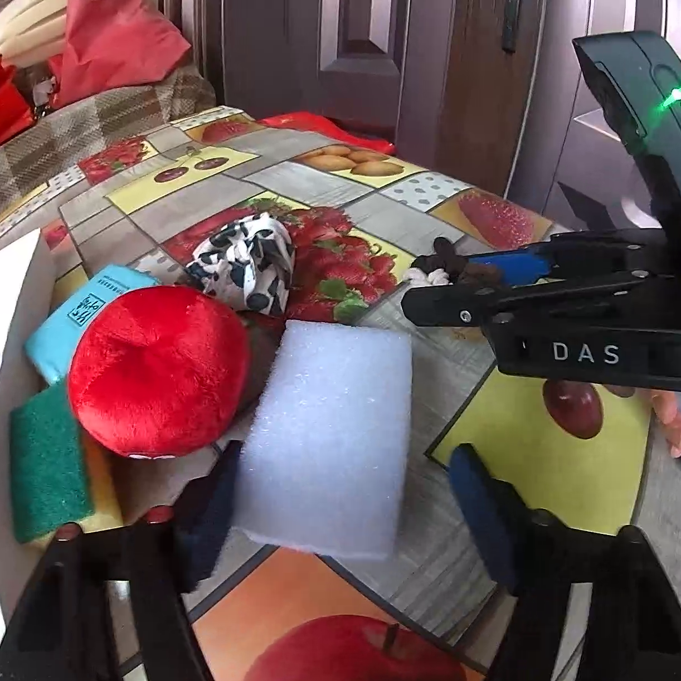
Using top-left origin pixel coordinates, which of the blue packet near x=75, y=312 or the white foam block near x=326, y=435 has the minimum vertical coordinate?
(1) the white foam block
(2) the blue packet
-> 2
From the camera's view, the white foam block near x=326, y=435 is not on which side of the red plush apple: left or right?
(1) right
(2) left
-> 2
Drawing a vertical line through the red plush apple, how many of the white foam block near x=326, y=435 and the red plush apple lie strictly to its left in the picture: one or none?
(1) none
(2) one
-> 1
